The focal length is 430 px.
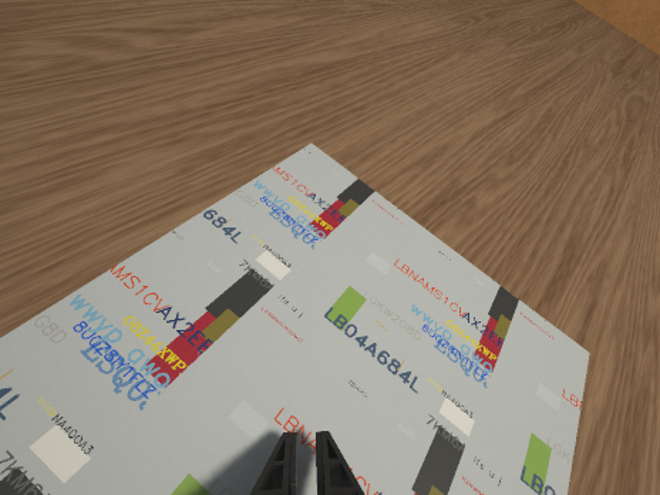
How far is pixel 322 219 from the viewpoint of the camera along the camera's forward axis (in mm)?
238

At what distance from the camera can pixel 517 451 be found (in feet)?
0.635

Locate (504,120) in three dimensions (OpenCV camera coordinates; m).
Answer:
(0.168, -0.123, 0.413)

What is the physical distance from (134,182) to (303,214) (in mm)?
87

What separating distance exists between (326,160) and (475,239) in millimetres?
110

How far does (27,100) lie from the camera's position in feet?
0.703

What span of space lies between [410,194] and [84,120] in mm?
195

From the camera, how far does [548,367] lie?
0.232m

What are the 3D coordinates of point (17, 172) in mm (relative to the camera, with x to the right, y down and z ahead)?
(-139, -33, 187)

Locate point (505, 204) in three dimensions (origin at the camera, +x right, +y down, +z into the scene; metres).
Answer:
(0.131, -0.032, 0.319)

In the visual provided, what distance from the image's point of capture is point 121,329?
16.3 cm

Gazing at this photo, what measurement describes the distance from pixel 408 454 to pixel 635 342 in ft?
0.624

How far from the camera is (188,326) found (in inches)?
6.81

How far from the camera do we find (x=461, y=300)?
0.785ft

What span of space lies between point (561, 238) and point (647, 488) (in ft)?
0.542

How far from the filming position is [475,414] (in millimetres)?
197

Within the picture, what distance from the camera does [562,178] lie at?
38.0cm

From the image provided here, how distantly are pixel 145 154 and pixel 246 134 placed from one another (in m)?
0.064
